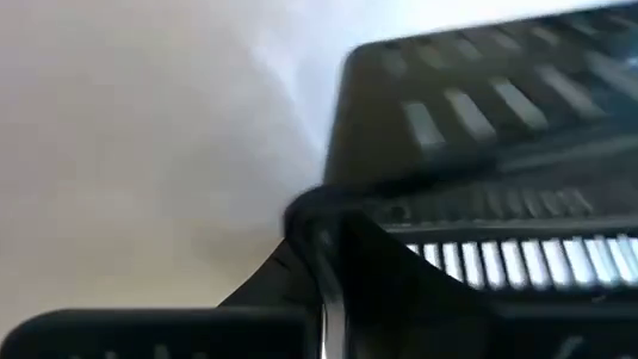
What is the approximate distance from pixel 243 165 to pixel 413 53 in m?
0.078

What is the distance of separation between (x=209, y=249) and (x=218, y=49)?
53 mm

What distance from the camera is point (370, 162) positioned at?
12.0 cm

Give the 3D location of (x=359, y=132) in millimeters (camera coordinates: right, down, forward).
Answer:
(13, -15, 124)

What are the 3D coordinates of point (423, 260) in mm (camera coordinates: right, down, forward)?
(20, 16, 76)

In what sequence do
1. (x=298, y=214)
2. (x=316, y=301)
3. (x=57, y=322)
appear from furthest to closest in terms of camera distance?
(x=298, y=214) > (x=316, y=301) > (x=57, y=322)

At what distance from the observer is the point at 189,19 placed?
0.306 ft

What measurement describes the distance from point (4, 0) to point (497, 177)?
130 millimetres

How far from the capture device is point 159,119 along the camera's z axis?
0.305ft

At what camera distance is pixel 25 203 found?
0.261ft

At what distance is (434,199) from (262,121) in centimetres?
5.5

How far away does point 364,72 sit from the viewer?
13.4 cm

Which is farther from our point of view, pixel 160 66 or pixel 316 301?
pixel 160 66

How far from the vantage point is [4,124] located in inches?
2.96

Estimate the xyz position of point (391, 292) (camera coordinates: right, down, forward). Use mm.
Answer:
(12, 19, 67)

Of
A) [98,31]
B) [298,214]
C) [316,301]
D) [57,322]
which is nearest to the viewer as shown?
[57,322]

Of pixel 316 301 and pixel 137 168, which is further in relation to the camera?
pixel 137 168

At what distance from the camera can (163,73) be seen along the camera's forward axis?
0.092 meters

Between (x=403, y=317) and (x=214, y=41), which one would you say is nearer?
(x=403, y=317)

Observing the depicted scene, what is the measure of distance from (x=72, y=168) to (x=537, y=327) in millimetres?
90

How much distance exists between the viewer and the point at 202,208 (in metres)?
0.103

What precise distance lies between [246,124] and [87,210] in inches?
1.74

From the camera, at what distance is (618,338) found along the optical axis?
38mm
